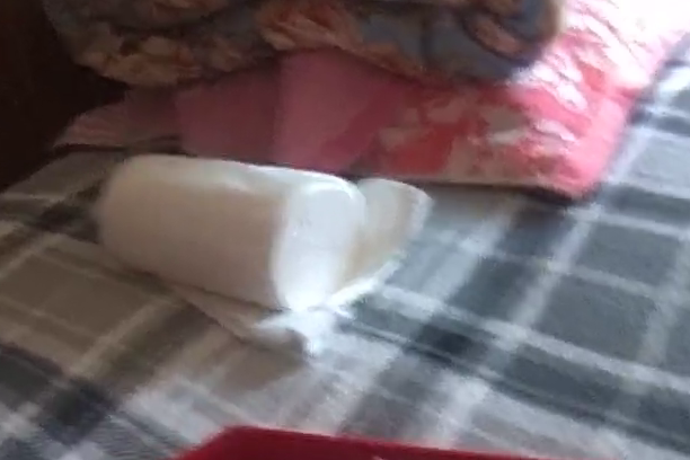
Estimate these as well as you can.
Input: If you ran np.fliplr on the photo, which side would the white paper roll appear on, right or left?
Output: Right.
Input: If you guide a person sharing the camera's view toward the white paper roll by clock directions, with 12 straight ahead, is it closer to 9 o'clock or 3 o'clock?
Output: 9 o'clock.
